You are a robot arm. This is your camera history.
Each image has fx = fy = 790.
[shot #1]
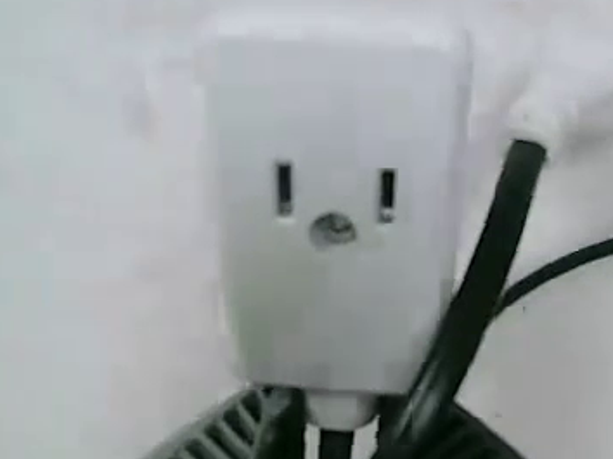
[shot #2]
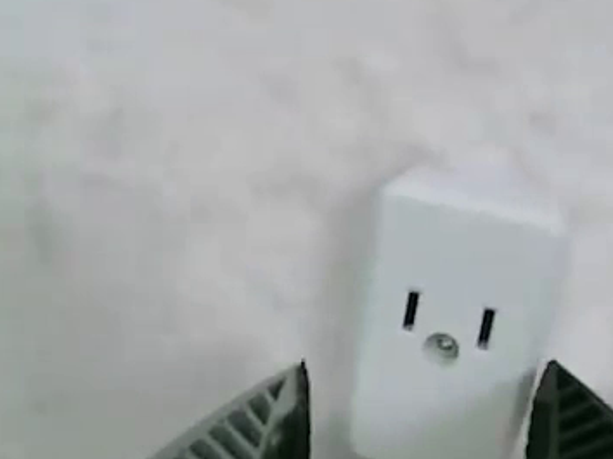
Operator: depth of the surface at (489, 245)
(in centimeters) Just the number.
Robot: 13.1
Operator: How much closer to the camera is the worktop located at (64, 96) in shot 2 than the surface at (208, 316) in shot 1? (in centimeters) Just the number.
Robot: 6.0
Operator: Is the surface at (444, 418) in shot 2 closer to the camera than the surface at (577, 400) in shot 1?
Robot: Yep
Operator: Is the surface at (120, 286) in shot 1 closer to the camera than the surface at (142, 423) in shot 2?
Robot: Nope
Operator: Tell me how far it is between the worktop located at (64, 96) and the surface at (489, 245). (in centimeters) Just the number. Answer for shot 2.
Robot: 8.1
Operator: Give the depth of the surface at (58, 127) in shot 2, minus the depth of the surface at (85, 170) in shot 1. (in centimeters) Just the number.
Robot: -6.4
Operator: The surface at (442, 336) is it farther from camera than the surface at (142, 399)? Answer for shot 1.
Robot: Nope
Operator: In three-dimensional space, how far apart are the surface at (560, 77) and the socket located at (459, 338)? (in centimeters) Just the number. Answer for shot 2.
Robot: 4.7
